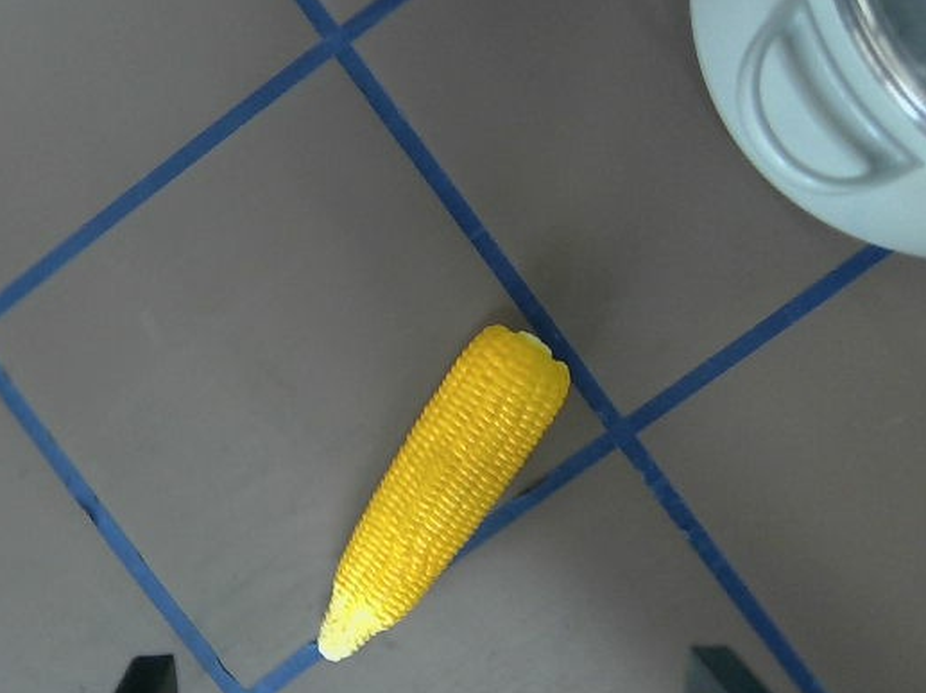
A grasp on the corn requires a jaw opening of about 4.8cm.
In the real world, the longest dimension of the corn is about 18.5cm.
Seen from the camera, the corn lies at a depth of 36.9cm.
